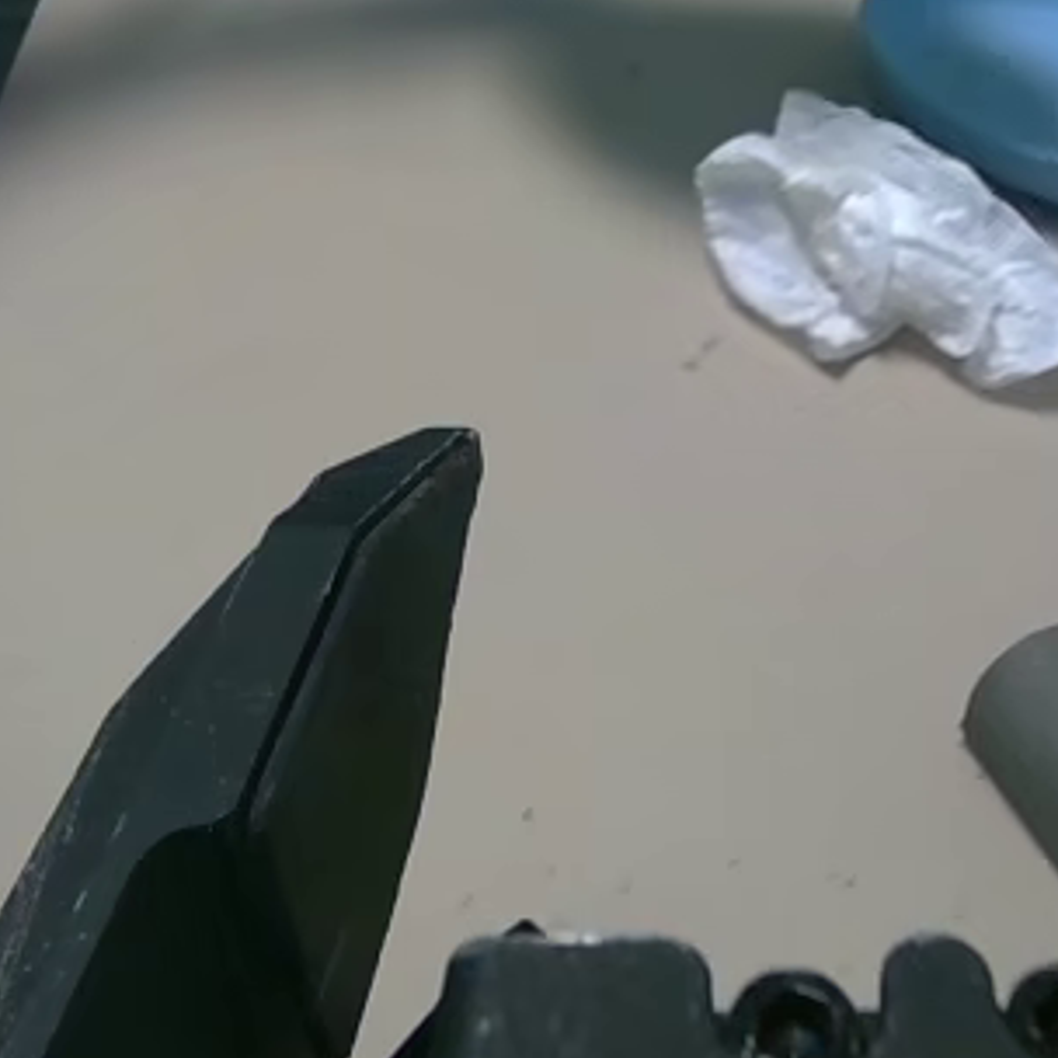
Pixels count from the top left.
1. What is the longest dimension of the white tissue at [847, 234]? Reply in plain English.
Physically, the white tissue at [847, 234] is about 0.100 metres in length.
